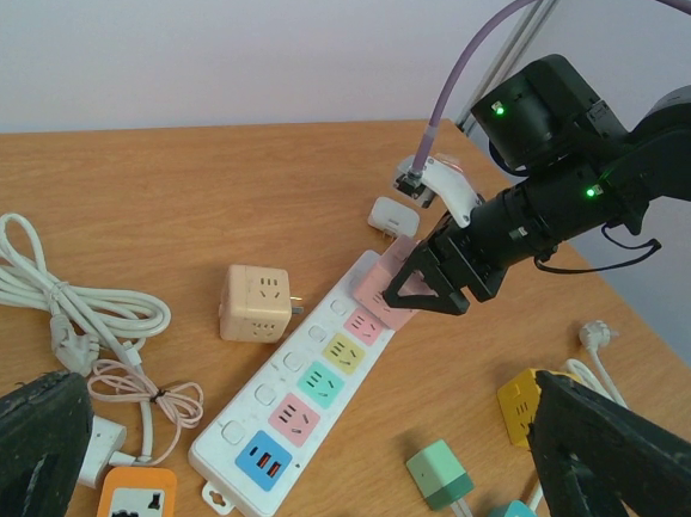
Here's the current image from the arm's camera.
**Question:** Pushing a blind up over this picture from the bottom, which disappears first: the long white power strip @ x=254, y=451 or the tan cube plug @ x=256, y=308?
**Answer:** The long white power strip

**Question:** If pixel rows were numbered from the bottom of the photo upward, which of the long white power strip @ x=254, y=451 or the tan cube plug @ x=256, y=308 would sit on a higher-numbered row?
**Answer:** The tan cube plug

